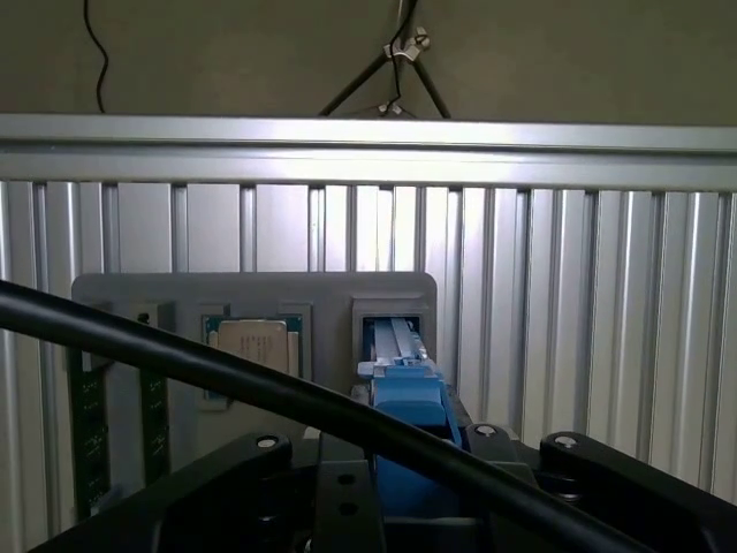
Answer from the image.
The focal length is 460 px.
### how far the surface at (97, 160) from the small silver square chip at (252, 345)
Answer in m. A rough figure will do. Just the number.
0.14

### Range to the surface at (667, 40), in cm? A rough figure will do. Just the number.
113

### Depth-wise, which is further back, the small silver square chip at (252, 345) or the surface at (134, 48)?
surface at (134, 48)

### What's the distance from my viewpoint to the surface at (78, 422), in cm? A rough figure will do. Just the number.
24

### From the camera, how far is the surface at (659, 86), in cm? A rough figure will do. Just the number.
112

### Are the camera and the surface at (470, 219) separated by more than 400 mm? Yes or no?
No.

